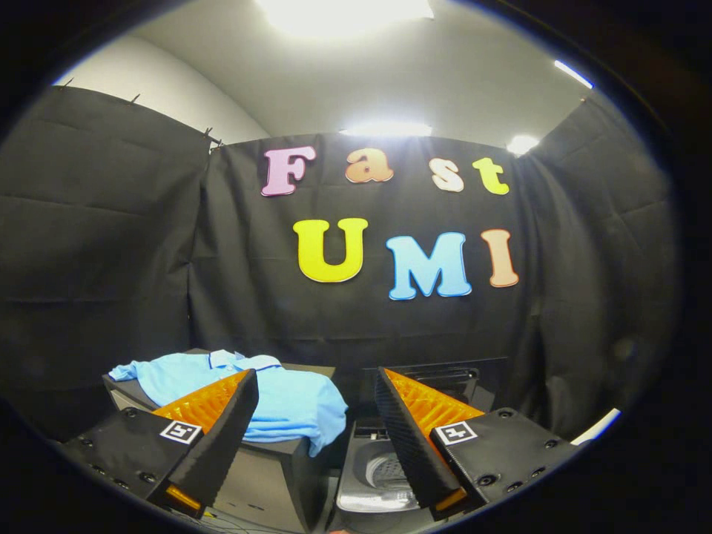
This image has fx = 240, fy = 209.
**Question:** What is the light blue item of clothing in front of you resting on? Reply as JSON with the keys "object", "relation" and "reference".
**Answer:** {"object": "light blue shirt", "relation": "on", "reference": "boxy grey cabinet"}

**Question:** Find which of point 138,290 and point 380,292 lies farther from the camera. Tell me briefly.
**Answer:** Point 380,292 is deeper.

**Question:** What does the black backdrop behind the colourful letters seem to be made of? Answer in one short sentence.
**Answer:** It seems to be made of fabric.

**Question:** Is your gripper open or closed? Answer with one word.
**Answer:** Open

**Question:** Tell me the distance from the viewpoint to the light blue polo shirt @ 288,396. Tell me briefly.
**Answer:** Looks like 28.1 centimetres.

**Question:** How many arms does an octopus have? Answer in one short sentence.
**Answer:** An octopus has eight arms.

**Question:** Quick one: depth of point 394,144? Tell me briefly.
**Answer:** Close to 108.1 centimetres.

